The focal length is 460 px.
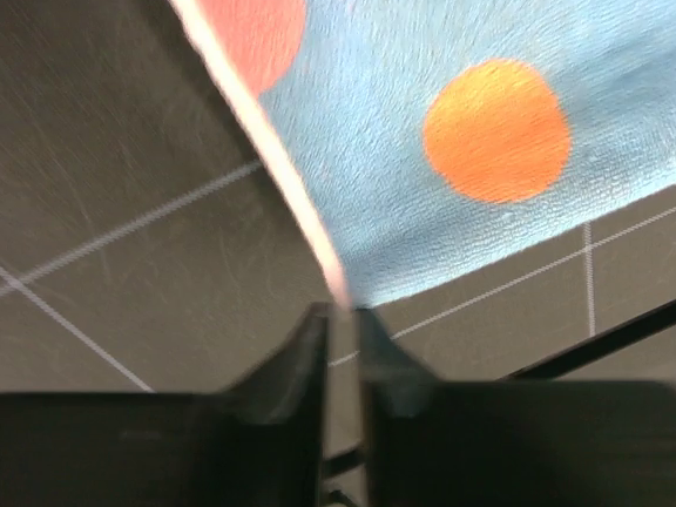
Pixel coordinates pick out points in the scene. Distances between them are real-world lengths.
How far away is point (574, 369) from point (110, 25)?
28.2 centimetres

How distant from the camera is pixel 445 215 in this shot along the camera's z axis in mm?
151

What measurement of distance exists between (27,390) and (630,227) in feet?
0.898

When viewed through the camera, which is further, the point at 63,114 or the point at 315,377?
the point at 63,114

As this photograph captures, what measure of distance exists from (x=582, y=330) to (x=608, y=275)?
3.9 centimetres

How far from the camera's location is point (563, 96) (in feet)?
0.464

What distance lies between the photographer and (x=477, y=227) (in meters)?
0.152

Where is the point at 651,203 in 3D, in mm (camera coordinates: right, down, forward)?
(142, -23, 202)

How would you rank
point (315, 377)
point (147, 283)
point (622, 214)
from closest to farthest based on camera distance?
point (315, 377) → point (147, 283) → point (622, 214)

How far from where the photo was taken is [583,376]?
0.903ft

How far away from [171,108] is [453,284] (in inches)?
5.33

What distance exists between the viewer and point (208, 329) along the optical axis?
0.634ft

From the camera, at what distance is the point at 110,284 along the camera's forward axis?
0.171 metres

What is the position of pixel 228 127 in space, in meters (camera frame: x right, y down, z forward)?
(-0.034, -0.039, 0.145)

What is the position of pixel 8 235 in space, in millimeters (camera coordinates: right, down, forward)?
(-107, -6, 152)

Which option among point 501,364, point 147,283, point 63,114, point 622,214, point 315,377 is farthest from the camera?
point 501,364

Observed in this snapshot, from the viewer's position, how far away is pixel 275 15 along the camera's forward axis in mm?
121

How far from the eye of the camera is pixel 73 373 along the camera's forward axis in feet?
0.631

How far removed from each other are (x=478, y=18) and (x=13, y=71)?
0.418 ft

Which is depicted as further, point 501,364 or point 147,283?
point 501,364

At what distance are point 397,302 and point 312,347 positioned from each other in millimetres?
108

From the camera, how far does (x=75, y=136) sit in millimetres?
138

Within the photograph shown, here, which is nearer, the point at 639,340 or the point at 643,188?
the point at 643,188
